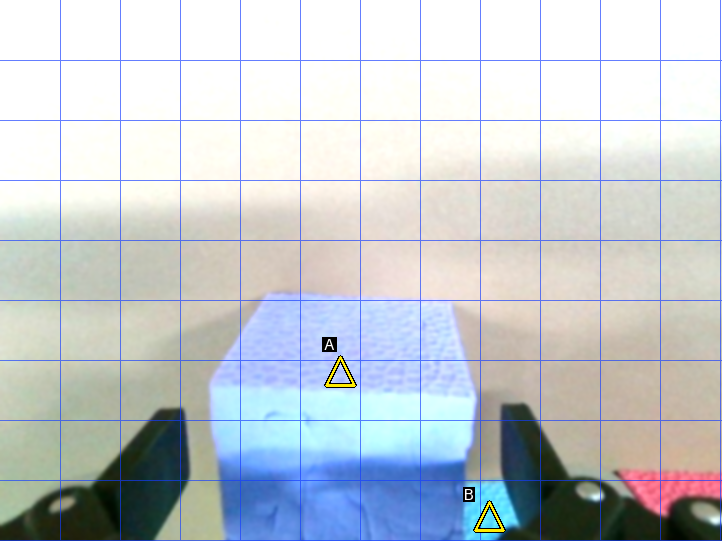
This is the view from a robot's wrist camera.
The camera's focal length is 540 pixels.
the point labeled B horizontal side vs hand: Right.
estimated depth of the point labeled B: 17.0 centimetres.
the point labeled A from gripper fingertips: 4.4 centimetres.
